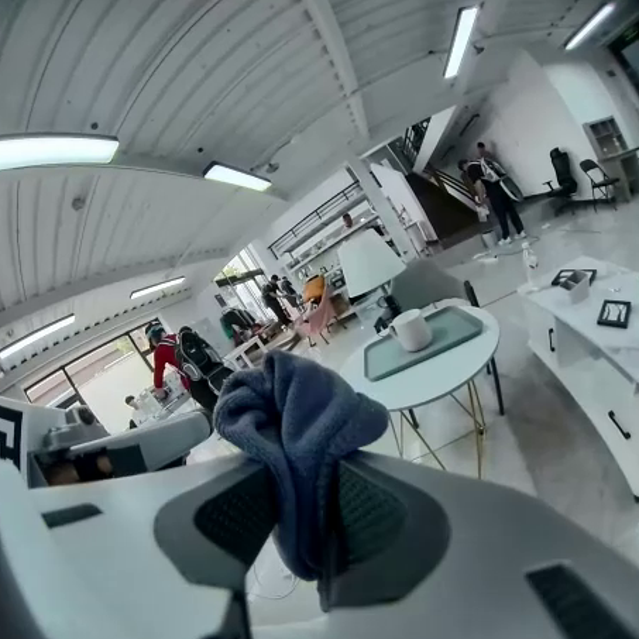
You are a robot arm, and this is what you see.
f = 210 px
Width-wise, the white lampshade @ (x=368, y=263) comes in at 17.0cm.
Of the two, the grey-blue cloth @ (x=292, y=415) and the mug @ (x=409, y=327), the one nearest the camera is the grey-blue cloth.
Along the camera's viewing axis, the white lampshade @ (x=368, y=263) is 59.8cm out.
